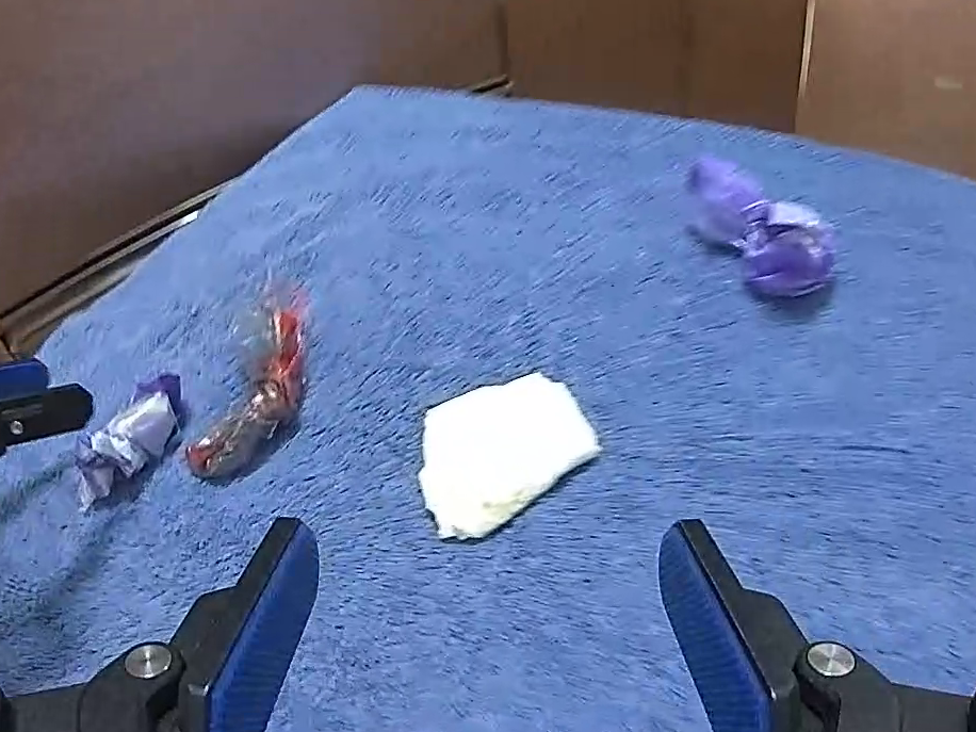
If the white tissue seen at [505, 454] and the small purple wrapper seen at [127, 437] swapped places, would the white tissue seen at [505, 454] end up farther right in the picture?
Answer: No.
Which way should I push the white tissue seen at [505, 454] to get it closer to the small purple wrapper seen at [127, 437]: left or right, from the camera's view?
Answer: Left.
